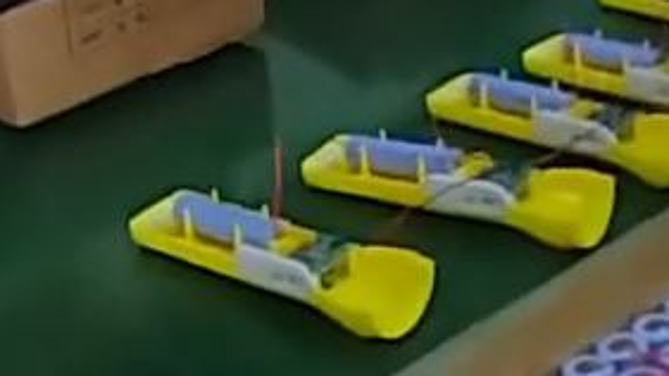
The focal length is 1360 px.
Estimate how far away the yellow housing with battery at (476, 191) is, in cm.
72.0
